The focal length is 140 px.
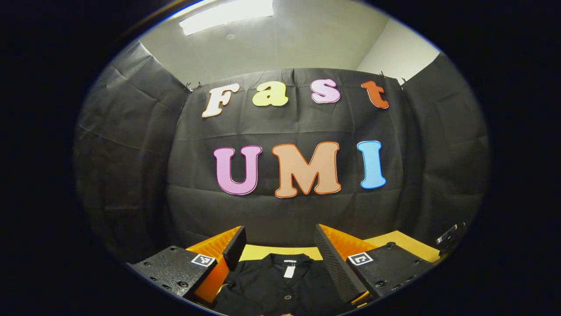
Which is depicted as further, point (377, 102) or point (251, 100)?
point (251, 100)

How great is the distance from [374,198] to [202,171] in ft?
3.168

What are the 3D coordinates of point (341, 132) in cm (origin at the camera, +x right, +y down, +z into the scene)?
(31.0, -15.6, 64.3)

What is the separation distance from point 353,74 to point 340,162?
72.9cm

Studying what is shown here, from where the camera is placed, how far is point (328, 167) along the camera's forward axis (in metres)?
0.630

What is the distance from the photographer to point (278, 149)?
0.679 m

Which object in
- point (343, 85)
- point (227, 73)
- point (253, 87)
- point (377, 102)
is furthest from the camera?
point (227, 73)

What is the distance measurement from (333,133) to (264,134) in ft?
1.168

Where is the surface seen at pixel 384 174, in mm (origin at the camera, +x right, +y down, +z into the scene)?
(524, 88, 555)

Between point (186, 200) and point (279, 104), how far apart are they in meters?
0.877

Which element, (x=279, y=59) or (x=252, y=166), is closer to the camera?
(x=252, y=166)

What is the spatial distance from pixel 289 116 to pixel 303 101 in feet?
0.480

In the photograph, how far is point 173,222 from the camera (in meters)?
0.648

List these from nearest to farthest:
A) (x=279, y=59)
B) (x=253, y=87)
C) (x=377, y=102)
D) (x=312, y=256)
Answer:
(x=312, y=256), (x=377, y=102), (x=253, y=87), (x=279, y=59)

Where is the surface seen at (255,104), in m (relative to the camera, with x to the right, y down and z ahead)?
(-0.153, -0.387, 0.785)

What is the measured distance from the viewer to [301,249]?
1.846 ft

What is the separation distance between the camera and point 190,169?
748 mm

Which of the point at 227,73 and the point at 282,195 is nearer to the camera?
the point at 282,195

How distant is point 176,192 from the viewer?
703 mm

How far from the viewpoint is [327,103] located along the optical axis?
70.0cm

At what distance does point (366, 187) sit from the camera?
1.867ft

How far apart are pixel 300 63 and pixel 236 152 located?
190.1cm

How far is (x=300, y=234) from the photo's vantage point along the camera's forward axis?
1.953 ft
